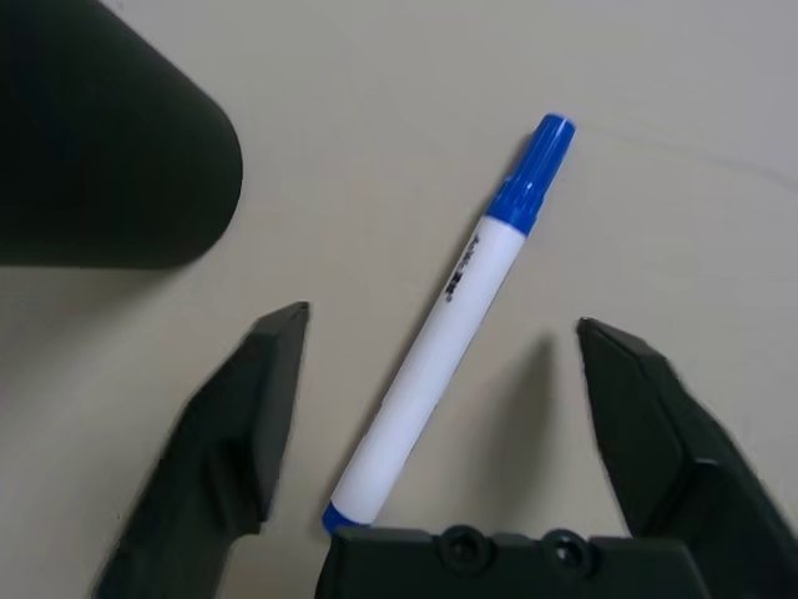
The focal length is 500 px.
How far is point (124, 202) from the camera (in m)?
0.12
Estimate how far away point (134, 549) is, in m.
0.06
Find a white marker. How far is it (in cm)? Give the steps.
Position in the image: (461, 338)
Edges: (428, 314), (471, 338)
Span in pixels = √((471 − 428)² + (338 − 314)²) = 49 px
Real span ≈ 1.4 cm
Distance from the camera = focal length × real span ÷ span in pixels = 500 × 1.4 ÷ 49 = 14.3 cm
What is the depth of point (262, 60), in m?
0.16
